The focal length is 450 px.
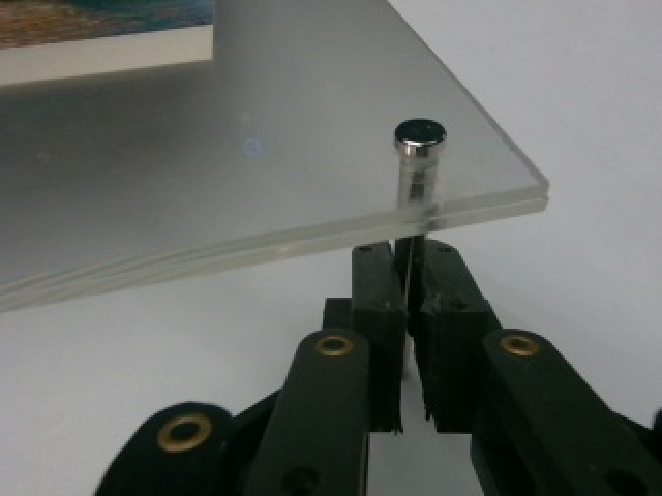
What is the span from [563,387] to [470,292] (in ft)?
0.07

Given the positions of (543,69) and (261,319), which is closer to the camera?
(261,319)

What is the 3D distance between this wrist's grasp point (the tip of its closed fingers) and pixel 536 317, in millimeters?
42

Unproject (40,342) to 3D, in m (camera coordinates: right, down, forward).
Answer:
(-0.076, 0.025, 0.124)

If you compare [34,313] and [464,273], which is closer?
[464,273]

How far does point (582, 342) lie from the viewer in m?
0.11

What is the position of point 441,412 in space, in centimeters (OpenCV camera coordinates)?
(1.9, 2.8, 7.5)

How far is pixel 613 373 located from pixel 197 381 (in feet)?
0.34

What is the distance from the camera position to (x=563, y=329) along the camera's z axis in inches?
4.59

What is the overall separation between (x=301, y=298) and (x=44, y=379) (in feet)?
0.22

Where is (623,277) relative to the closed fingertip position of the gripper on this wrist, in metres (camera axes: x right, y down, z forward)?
(0.068, 0.002, 0.013)

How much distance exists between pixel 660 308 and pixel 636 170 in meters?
0.06

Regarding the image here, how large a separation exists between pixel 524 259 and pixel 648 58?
0.13 metres

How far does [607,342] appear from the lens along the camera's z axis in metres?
0.11

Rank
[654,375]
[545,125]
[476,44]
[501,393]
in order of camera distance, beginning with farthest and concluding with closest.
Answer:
[476,44] > [545,125] > [654,375] > [501,393]

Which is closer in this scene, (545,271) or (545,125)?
(545,271)

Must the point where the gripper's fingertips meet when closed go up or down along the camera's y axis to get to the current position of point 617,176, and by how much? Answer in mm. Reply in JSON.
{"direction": "up", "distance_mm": 31}

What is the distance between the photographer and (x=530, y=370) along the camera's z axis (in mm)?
62

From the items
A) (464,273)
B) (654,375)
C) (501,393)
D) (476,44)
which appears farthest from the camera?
(476,44)

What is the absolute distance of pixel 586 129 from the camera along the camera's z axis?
0.529ft

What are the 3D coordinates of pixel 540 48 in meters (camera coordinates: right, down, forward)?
(0.093, -0.089, 0.192)

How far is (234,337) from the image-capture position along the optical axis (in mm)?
121

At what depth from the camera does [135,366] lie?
0.12m

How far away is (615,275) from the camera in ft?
0.41

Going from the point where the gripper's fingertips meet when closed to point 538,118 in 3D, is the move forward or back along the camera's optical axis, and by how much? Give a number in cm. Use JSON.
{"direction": "forward", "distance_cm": 5.4}

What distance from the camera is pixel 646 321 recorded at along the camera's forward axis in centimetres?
11.6
